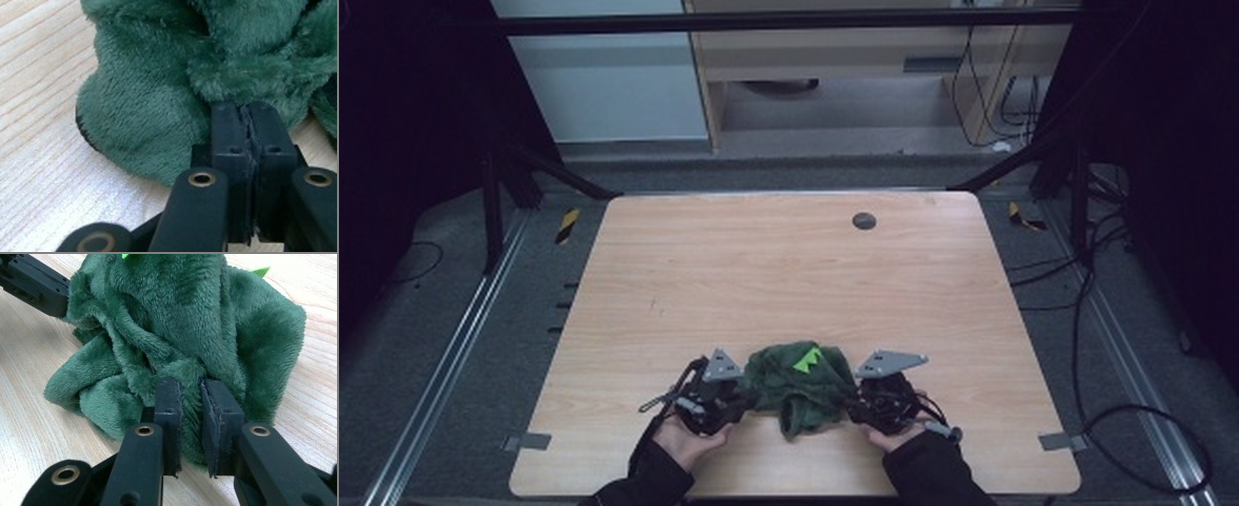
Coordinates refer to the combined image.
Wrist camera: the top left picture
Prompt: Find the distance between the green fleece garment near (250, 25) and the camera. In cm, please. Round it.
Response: Depth: 11 cm.

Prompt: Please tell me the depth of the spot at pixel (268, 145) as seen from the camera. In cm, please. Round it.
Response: Depth: 8 cm.

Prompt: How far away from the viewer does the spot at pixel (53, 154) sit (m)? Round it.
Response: Around 0.14 m.

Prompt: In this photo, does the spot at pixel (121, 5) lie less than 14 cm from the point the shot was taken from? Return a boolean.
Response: True

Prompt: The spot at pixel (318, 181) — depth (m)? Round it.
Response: Looks like 0.07 m.

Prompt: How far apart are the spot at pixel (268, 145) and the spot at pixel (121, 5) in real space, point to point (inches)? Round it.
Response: Straight line: 2 in.

